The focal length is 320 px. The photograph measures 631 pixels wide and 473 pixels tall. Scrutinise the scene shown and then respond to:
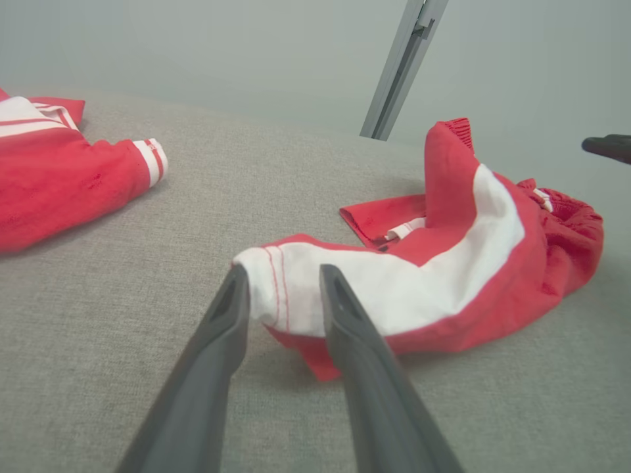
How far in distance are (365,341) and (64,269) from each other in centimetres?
16.8

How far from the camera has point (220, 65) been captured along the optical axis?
2.012 ft

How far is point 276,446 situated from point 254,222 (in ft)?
0.454

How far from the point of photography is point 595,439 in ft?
0.566

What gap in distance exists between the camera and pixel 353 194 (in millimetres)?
288

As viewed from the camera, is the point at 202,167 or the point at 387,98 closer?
the point at 202,167

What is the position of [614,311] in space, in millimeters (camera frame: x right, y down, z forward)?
(229, 57, 253)

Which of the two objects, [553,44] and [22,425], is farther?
[553,44]

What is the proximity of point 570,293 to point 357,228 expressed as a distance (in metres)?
0.170

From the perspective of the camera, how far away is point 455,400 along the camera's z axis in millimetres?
168

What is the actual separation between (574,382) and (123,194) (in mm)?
296

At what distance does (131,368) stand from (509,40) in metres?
0.831

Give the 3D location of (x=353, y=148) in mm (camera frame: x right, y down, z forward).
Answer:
(44, -101, 383)

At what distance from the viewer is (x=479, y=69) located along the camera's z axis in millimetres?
688

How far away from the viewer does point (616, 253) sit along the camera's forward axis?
1.091ft

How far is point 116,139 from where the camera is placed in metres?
0.256

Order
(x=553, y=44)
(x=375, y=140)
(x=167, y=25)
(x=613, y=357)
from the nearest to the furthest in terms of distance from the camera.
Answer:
(x=613, y=357), (x=375, y=140), (x=167, y=25), (x=553, y=44)

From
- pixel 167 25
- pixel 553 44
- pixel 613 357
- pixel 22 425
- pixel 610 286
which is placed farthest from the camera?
pixel 553 44

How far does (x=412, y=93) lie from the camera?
0.699 metres

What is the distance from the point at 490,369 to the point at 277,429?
12.5 centimetres

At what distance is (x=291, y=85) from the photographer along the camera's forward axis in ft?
2.138

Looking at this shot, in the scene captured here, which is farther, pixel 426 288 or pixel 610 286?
pixel 610 286

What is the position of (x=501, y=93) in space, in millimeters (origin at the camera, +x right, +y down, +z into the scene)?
(395, -304, 721)
